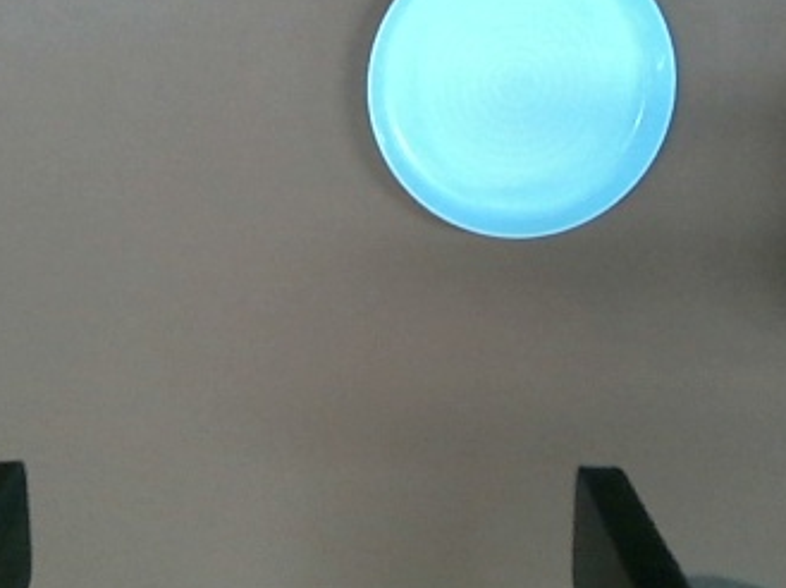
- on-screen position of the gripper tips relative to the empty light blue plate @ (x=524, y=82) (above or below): below
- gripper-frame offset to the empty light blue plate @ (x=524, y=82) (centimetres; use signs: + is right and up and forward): 11.1, 7.9, 41.3
